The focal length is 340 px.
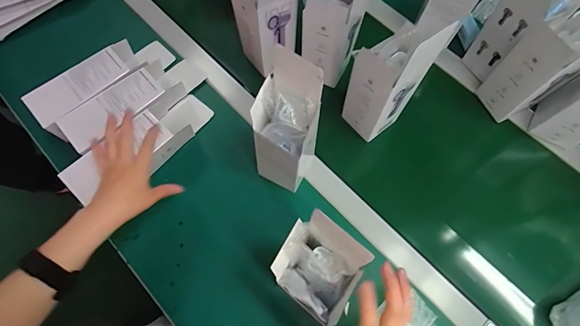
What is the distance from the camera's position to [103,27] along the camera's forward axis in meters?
0.743

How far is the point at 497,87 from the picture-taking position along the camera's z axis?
0.580 m

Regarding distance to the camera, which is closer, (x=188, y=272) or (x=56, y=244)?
(x=56, y=244)

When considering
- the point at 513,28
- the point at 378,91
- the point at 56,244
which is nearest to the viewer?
the point at 56,244

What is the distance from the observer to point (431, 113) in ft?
2.337

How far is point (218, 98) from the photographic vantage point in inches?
26.02

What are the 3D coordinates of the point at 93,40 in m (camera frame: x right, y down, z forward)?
(-0.421, -0.264, 0.740)

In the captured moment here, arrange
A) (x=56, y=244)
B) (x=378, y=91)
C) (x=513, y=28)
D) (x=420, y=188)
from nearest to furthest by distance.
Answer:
(x=56, y=244), (x=378, y=91), (x=513, y=28), (x=420, y=188)

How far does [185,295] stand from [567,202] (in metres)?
0.725

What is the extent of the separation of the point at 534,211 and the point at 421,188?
24.1 cm

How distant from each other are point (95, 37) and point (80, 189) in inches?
14.77

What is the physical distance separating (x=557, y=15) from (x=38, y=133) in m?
0.887

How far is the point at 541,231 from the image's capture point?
75.1 cm

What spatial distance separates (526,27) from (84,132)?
2.389 feet

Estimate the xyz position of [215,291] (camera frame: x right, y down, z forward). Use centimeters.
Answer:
(-11.9, 20.5, 54.7)

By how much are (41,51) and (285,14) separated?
524 millimetres

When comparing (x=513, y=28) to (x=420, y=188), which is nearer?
(x=513, y=28)

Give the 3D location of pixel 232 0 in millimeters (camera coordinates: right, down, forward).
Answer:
(-91, -256, 541)

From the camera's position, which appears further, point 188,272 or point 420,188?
point 420,188

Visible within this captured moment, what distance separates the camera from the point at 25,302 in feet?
1.188

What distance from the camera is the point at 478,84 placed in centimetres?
64.4

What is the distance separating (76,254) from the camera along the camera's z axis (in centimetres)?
39.8

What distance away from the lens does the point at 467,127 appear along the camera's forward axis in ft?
2.262
